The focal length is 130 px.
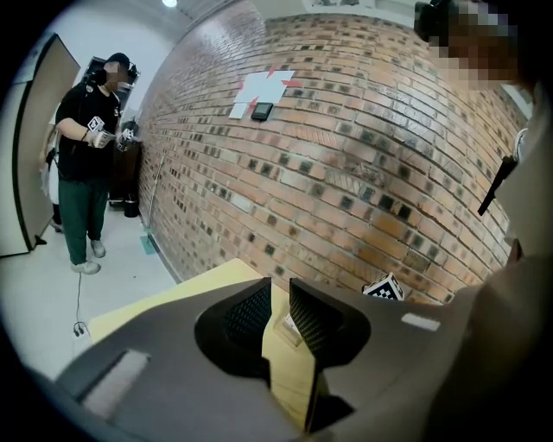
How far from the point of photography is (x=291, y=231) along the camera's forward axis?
49.5 centimetres

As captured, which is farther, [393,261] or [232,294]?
[393,261]

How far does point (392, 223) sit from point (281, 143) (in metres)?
0.500

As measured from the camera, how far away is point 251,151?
0.536 metres

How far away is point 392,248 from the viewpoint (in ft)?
1.156

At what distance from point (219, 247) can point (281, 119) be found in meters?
0.696

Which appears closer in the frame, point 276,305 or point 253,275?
point 276,305

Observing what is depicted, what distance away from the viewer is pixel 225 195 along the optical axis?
2.021 ft

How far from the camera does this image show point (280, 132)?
0.474 m

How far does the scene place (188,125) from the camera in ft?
2.426

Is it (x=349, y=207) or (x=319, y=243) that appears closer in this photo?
(x=349, y=207)

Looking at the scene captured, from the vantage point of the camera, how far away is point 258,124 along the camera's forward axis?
0.509 m

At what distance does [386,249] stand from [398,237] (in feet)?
0.185

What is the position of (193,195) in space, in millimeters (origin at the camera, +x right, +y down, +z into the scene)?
(-529, -145, 731)

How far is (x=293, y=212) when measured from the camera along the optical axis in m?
0.486

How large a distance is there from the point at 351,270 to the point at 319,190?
31.4 cm

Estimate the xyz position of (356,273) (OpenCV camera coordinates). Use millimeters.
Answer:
(284, 199, 408)
